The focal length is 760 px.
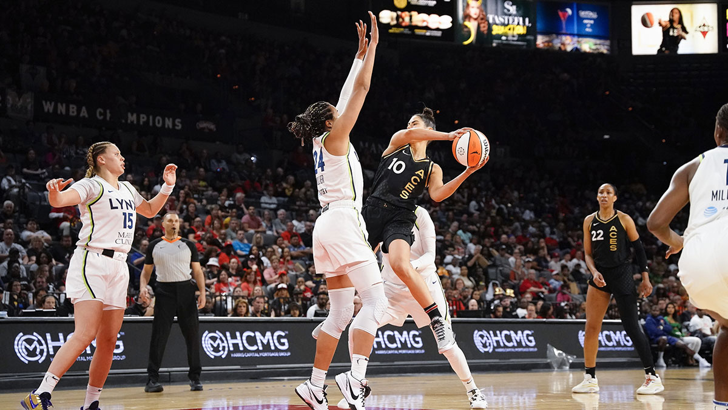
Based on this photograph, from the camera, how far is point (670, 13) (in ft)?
87.6

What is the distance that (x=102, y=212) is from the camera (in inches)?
226

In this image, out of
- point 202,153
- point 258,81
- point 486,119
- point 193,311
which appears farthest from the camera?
point 486,119

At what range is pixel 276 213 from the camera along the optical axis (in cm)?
1827

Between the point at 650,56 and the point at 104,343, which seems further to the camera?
the point at 650,56

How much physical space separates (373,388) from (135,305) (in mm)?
4386

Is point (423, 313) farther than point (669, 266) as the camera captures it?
No

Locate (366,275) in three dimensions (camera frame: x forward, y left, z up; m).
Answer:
(5.23, -0.02, -0.48)

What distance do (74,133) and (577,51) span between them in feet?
59.8

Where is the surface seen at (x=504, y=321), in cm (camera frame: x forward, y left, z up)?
(1326, -244, -202)

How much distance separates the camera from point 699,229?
3.75 meters

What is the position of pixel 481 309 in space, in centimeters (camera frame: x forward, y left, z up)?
(1434, -222, -196)

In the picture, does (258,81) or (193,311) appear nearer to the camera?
(193,311)

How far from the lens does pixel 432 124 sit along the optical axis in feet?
21.8

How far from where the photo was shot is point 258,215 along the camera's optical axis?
17.9m

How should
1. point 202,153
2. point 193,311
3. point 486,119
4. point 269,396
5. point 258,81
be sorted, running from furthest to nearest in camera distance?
point 486,119, point 258,81, point 202,153, point 193,311, point 269,396

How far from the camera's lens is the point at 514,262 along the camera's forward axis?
18.7 m

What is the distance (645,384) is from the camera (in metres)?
8.10

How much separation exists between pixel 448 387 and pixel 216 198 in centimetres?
978

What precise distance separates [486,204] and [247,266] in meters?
10.5

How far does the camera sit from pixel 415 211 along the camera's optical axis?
6527mm

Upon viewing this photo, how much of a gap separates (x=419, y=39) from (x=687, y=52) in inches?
394

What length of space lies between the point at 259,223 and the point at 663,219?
522 inches
